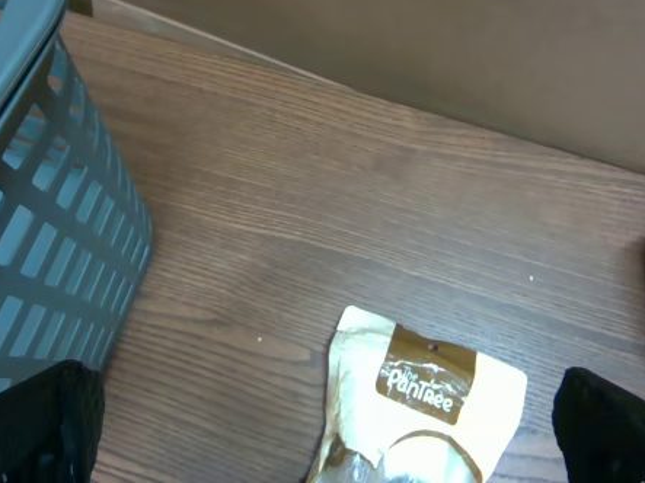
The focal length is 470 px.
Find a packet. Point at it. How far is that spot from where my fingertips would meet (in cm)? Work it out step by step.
Where the fingertips would meet: pixel (318, 389), depth ≈ 9.5 cm
Packet: pixel (424, 400), depth ≈ 35.9 cm
Forward = object depth - fingertip depth = 35.9 - 9.5 = 26.4 cm
Right of the fingertips ≈ 7.8 cm
Down from the fingertips ≈ 10.2 cm
Total distance = √(forward² + right² + down²) = √(26.4² + 7.8² + 10.2²) = 29.4 cm
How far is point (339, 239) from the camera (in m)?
0.425
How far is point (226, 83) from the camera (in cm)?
48.1
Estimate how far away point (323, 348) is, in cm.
39.1
